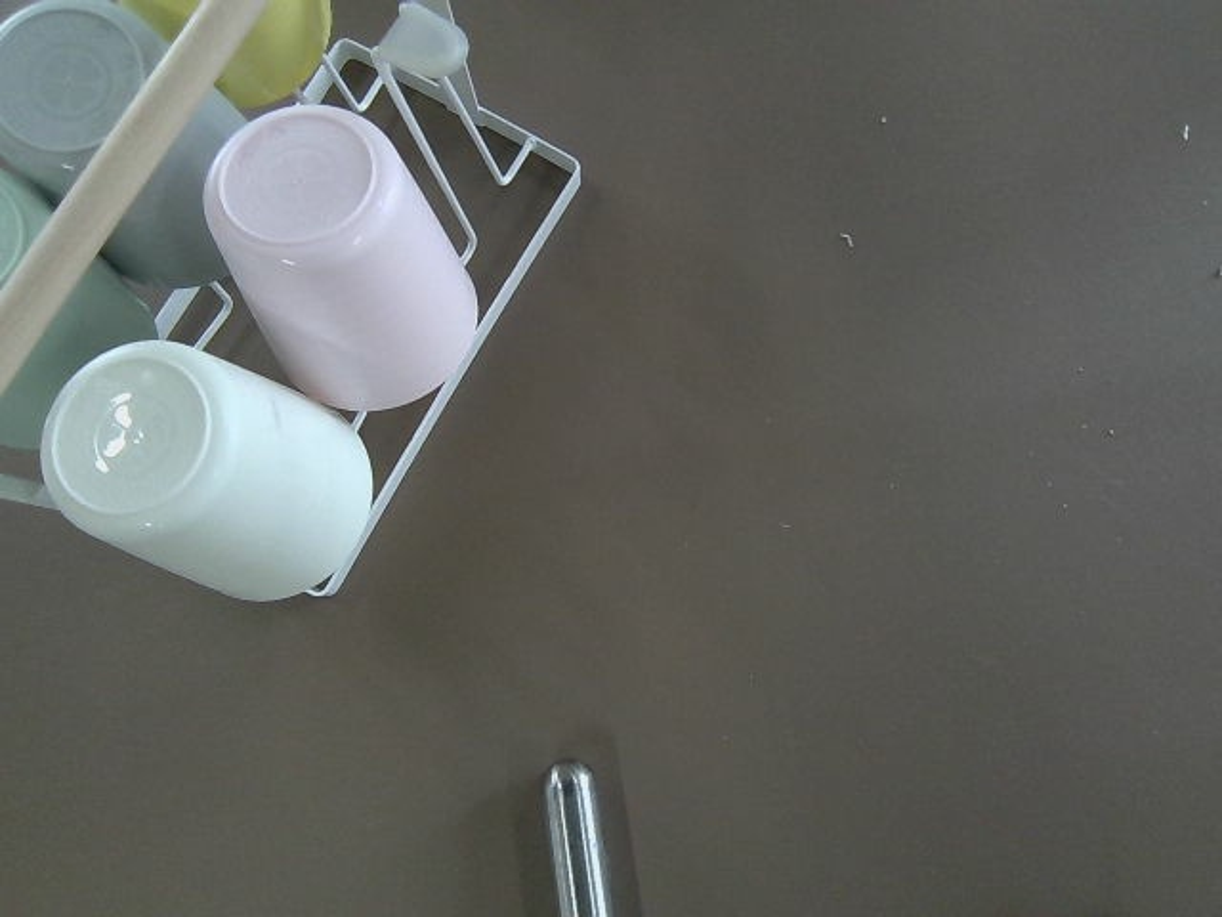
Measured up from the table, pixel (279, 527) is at 13.0 centimeters.
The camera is 39.6 centimeters above the table.
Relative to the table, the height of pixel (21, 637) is 0.0 centimeters.
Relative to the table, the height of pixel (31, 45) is 16.3 centimeters.
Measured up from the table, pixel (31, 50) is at 16.3 centimeters.
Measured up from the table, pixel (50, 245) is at 17.1 centimeters.
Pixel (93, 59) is 16.0 centimeters above the table.
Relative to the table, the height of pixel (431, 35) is 16.2 centimeters.
